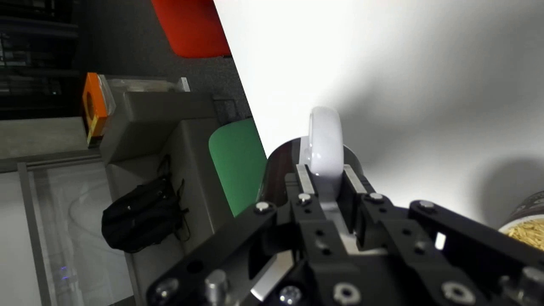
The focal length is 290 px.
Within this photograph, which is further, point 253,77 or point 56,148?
point 56,148

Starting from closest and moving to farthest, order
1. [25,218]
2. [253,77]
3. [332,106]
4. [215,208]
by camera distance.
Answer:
[332,106] < [253,77] < [215,208] < [25,218]

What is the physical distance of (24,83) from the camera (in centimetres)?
483.1

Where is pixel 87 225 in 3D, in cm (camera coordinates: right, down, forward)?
(-135.3, 54.6, 218.3)

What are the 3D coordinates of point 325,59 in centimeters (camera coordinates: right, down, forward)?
(8.3, -13.5, 42.0)

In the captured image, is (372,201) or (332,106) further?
(332,106)

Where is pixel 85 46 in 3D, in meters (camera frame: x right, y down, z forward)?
(-2.993, -1.743, 4.774)

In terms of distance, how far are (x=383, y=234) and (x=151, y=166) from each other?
196.3 centimetres

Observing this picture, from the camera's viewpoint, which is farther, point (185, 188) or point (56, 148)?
point (56, 148)

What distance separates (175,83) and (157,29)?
64.5 cm

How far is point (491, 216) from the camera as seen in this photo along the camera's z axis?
0.296m

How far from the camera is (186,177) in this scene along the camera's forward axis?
61.88 inches

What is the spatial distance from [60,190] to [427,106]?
2.512 meters

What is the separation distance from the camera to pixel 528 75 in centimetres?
26.0

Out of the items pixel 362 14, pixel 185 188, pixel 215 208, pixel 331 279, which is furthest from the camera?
pixel 185 188

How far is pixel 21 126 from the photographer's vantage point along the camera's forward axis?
199.7 cm

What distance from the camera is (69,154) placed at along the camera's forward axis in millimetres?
2119

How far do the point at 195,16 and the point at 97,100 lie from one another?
1417 mm

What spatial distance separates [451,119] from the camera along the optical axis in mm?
310

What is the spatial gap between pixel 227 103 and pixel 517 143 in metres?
1.734

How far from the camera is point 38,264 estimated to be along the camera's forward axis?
6.139ft

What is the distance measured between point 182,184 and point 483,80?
60.00 inches

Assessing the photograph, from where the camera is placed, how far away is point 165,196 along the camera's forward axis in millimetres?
1697
